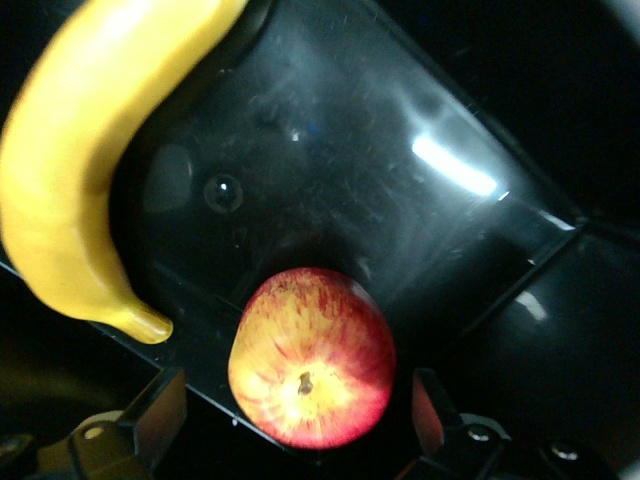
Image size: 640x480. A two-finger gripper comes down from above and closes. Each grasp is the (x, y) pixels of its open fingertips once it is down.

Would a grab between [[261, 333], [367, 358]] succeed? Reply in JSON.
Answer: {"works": false, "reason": "too_narrow"}

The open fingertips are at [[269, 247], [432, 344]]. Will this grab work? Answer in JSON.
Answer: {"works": false, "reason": "slips"}

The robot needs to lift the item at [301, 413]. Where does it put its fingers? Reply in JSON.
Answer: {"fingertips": [[212, 338], [414, 350]]}

